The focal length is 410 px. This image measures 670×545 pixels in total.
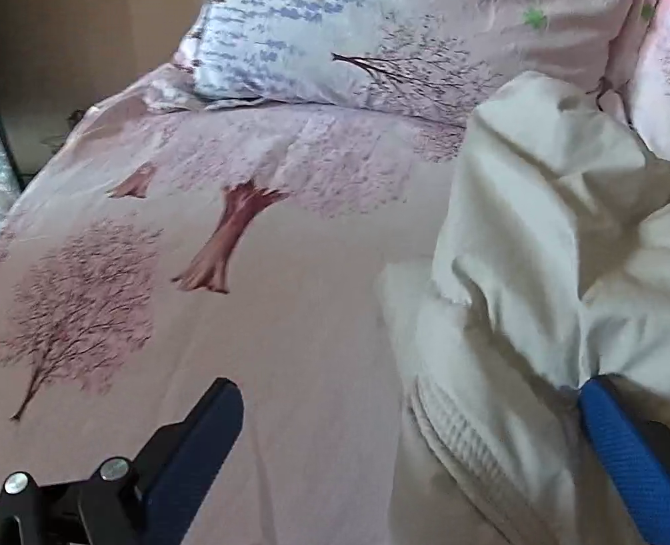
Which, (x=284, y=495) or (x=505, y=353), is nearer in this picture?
(x=505, y=353)

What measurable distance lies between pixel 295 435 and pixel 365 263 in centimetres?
11.1

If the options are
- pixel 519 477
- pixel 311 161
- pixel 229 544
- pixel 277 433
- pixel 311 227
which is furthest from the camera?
pixel 311 161

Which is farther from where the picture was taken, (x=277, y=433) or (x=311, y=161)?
(x=311, y=161)

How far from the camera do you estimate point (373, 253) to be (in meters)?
0.251

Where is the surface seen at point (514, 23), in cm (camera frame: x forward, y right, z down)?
(27.7, 14.3, -21.5)

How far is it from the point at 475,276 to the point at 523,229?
0.072ft

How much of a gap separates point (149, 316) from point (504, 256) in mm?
189

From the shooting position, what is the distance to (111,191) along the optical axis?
28.3 cm

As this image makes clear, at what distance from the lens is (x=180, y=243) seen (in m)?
0.252

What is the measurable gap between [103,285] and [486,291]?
221mm

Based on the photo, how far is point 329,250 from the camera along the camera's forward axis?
0.825 feet

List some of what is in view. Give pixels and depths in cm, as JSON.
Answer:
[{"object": "pink tree-print bed", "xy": [181, 267], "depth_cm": 23.9}, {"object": "large cream padded jacket", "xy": [615, 301], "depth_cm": 9.4}]

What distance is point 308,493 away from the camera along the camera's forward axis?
0.161m

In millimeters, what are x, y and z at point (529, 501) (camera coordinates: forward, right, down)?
(96, 54, 68)

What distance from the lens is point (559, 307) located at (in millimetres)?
106

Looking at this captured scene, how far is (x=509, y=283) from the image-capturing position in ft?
0.377

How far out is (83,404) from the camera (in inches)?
7.05
